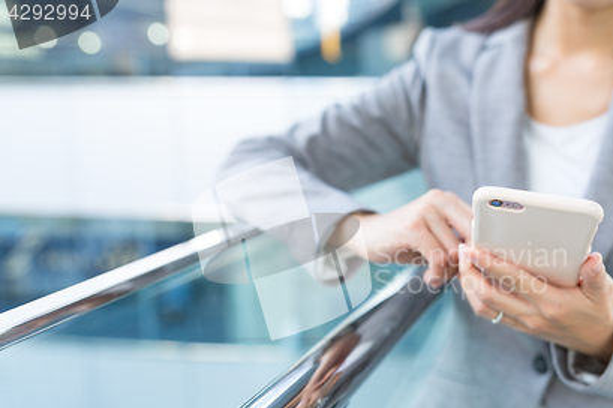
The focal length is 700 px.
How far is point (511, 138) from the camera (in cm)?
55.8
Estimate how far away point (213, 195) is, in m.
0.56
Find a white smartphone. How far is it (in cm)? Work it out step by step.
Pixel: (537, 231)
Endpoints: (474, 212), (589, 246)
Apparent span = √((589 - 474)² + (246 - 212)²) = 120 px
Real span ≈ 7.0 cm
Distance from the camera = focal length · real span / apparent span = 700 · 7.0 / 120 = 40.8 cm
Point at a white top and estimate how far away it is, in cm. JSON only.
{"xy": [562, 173], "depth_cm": 56.2}
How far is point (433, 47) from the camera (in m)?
0.62
